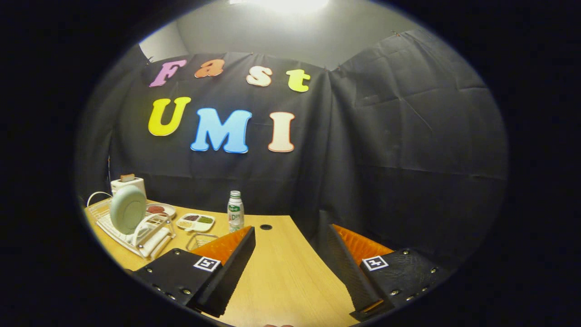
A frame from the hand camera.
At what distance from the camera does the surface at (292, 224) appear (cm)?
Along the camera's viewing axis, the surface at (292, 224) is 63.7 cm out.
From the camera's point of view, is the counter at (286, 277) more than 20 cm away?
Yes
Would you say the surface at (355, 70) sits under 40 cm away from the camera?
No
